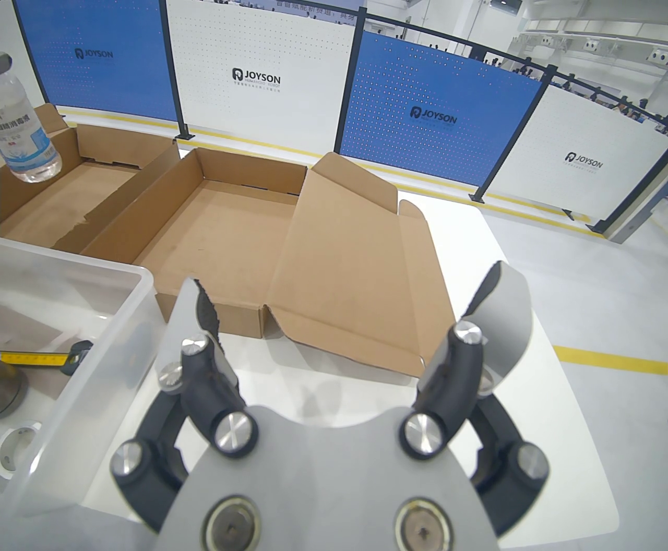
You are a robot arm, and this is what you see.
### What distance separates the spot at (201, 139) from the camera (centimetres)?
232.9

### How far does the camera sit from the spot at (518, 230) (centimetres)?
210.3

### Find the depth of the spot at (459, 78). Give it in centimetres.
183.7

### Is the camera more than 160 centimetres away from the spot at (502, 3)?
Yep.

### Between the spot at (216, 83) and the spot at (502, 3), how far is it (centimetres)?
306.2

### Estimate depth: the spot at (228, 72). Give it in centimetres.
200.2

